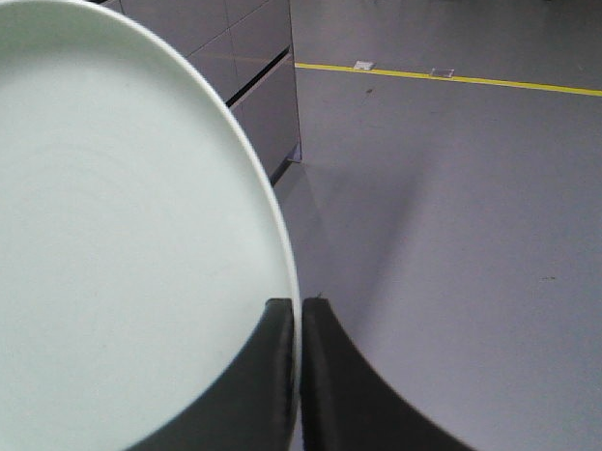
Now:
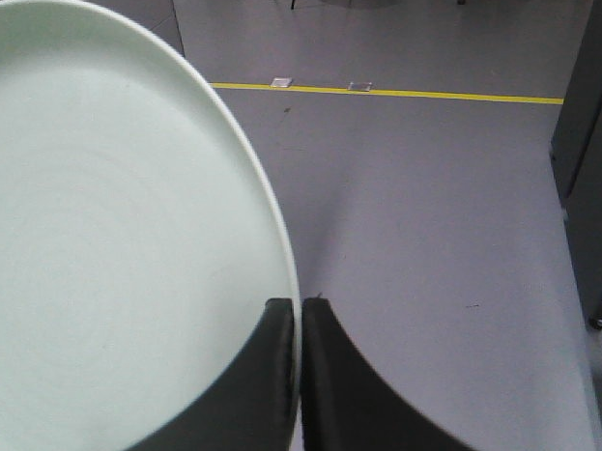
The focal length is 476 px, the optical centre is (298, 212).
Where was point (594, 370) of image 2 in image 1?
out of view
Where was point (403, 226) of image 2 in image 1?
[481, 202]
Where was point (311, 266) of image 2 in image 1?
[390, 230]
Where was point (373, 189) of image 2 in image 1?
[452, 167]
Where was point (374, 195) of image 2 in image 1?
[453, 173]
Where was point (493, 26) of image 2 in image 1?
[581, 22]
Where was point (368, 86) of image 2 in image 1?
[450, 73]
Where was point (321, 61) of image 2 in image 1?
[403, 47]
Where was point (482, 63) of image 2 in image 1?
[568, 57]
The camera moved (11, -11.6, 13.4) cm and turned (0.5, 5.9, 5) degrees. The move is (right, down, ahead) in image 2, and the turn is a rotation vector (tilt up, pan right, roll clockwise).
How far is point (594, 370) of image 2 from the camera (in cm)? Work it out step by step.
Match in image 1: out of view, so can't triangulate
Depth ~ 117.6 cm
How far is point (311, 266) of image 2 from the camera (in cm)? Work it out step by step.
Match in image 1: (390, 230)
Lens distortion: small
With the camera's turn undone = (390, 230) rotated by (-0.5, -5.9, -5) degrees = (341, 228)
Parallax in y = 228 - 266 = -38 px
Pixels from centre = 228 - 212 = 16 px
Depth = (focal length * move down - pixels from centre * move ahead) / parallax = (476 * (-11.6) - 16 * 13.4) / (-38) = (-5521.6 - 214.4) / (-38) = -5736 / (-38) = 150.9 cm
